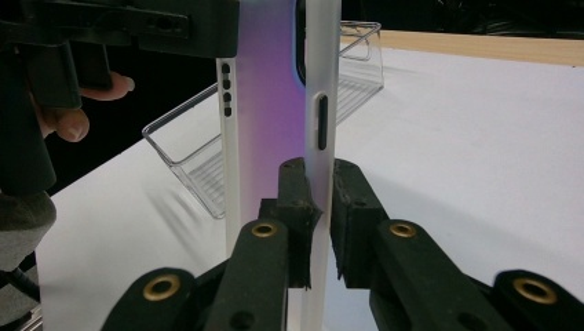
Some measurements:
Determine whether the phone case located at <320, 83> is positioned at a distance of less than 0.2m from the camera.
yep
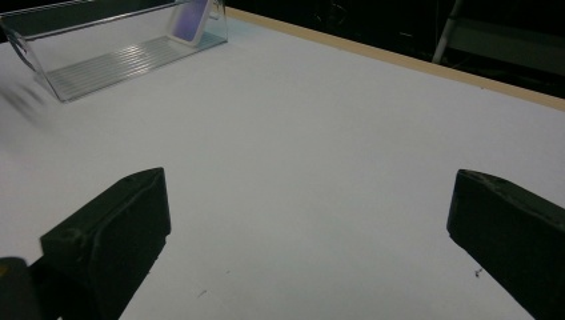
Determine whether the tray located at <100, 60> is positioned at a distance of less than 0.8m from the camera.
yep
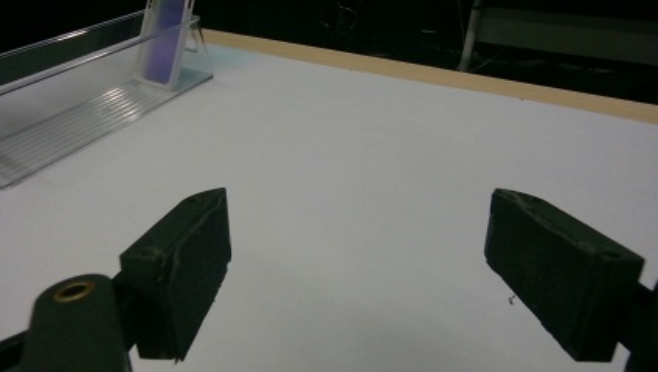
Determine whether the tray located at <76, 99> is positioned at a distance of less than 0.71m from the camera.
yep
